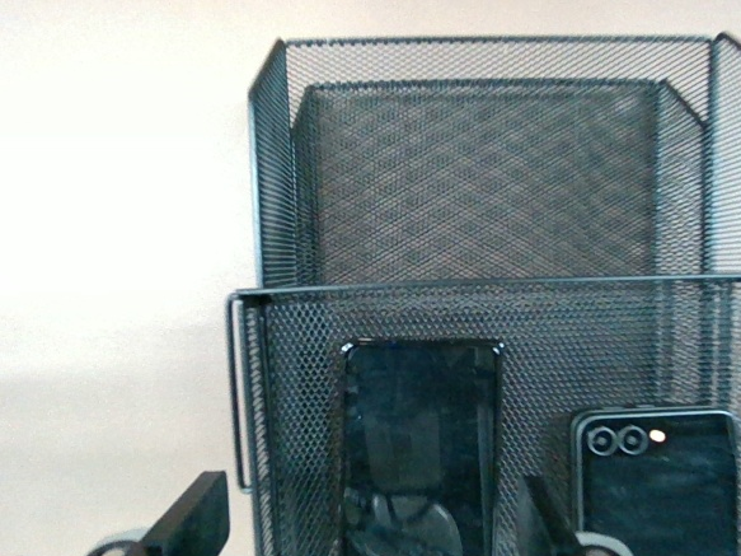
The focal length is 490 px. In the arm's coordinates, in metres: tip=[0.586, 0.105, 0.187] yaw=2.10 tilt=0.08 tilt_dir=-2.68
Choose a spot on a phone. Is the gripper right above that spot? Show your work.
Phone: at (653, 470)
Where the gripper would land: (383, 438)
Gap right in the image ≈ 0.118 m
Gap up in the image ≈ -0.014 m
Image right, in the arm's axes = (cos(yaw), sin(yaw)) = (cos(2.10), sin(2.10)) = (-0.505, 0.863)
Image up, in the arm's axes = (-sin(yaw), cos(yaw)) = (-0.863, -0.505)
Move = gap right * image right + gap up * image up = 0.118 * (-0.505, 0.863) + (-0.014) * (-0.863, -0.505) = (-0.048, 0.109) m
Goal = tip + move = (0.586, 0.105) + (-0.048, 0.109) = (0.538, 0.214) m
Length of the move = sqrt((-0.048)^2 + 0.109^2) = 0.119 m
Lined up (within 0.02 m)? 0.119 >= 0.02, so no
